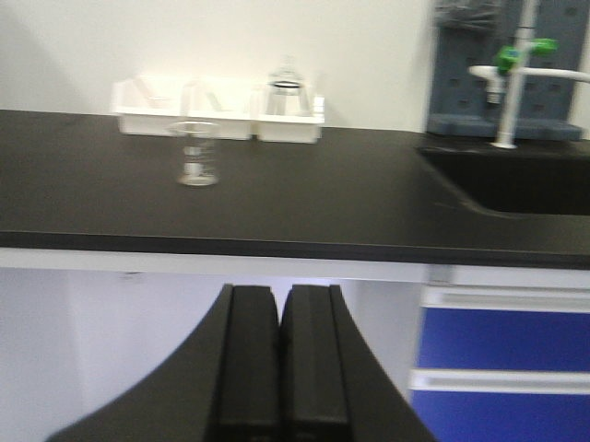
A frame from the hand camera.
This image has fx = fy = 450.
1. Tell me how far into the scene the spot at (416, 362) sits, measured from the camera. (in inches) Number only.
26.8
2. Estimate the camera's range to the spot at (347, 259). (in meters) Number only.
0.591
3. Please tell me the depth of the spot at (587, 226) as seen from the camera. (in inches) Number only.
25.5
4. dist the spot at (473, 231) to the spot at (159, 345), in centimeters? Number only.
102.1
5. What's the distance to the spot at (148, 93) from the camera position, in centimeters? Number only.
111.0
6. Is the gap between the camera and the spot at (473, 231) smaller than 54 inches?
yes
